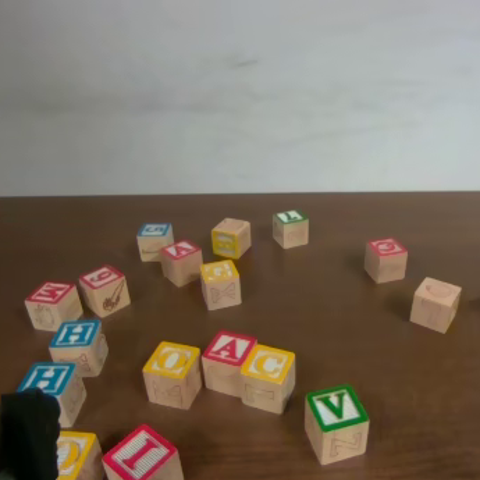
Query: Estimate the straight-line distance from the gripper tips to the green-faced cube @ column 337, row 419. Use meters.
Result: 0.183 m.
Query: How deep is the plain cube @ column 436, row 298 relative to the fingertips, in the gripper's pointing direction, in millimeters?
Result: 239 mm.
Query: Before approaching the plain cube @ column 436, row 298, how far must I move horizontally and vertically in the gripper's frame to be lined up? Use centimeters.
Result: Right 12.5 cm, down 12.1 cm.
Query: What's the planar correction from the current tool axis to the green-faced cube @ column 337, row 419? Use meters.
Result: Right 0.034 m, down 0.132 m.
